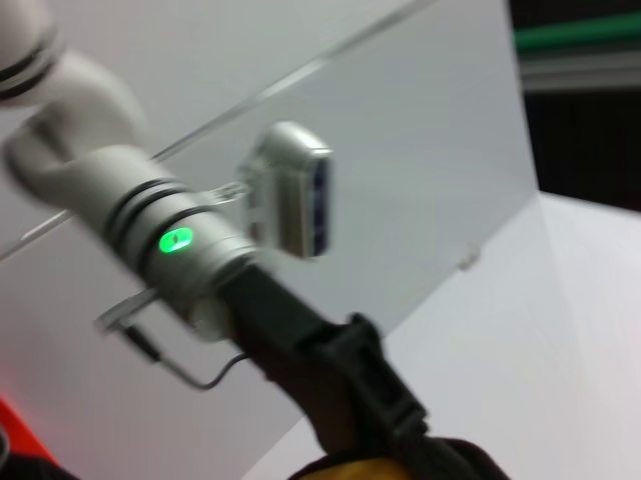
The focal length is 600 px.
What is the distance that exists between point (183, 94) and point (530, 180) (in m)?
0.637

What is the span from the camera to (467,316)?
0.853 meters

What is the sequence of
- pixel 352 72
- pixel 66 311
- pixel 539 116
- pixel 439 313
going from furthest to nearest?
pixel 539 116 → pixel 439 313 → pixel 352 72 → pixel 66 311

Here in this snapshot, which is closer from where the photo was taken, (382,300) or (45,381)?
(45,381)

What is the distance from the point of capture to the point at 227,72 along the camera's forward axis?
1.961 feet

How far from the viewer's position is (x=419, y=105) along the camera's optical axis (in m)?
0.778

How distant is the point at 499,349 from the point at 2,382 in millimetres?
565

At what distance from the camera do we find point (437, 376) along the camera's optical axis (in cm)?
78.7

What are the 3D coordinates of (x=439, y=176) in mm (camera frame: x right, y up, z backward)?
(156, 91, -846)

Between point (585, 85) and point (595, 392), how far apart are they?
5.268ft

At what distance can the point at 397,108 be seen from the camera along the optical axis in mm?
755

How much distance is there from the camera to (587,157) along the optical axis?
220.2cm

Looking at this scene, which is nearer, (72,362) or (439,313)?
(72,362)

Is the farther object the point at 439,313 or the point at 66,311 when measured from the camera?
the point at 439,313

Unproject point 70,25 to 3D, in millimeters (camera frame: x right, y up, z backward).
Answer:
(-209, 176, -499)

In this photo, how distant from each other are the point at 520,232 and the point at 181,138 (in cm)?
59.9

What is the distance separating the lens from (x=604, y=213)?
3.136 feet

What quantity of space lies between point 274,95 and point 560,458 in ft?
1.595

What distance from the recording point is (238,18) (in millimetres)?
591

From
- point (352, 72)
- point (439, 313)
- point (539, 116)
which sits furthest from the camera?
point (539, 116)

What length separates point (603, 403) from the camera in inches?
26.60

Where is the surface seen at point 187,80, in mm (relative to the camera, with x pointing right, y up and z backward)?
(-131, 152, -574)

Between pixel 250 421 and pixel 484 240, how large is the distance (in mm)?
467
